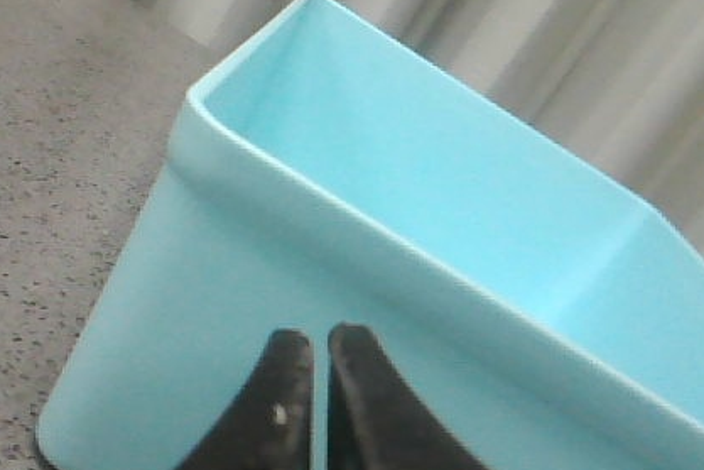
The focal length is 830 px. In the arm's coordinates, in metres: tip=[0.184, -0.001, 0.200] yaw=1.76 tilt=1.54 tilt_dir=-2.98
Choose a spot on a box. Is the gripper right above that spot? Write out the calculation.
Box: pixel (453, 244)
Where the gripper would land: below the picture
Offset right in the picture ≈ 0.150 m
Offset up in the picture ≈ 0.336 m
Picture right, in the arm's axes = (cos(yaw), sin(yaw)) = (cos(1.76), sin(1.76)) = (-0.188, 0.982)
Picture up, in the arm's axes = (-sin(yaw), cos(yaw)) = (-0.982, -0.188)
Move = offset right × picture right + offset up × picture up = 0.150 × (-0.188, 0.982) + 0.336 × (-0.982, -0.188) = (-0.358, 0.084) m
New position = tip + move = (0.184, -0.001) + (-0.358, 0.084) = (-0.174, 0.083) m
Distance to move = √((-0.358)² + 0.084²) = 0.368 m
Lined up (within 0.02 m)? 0.368 ≥ 0.02, so no
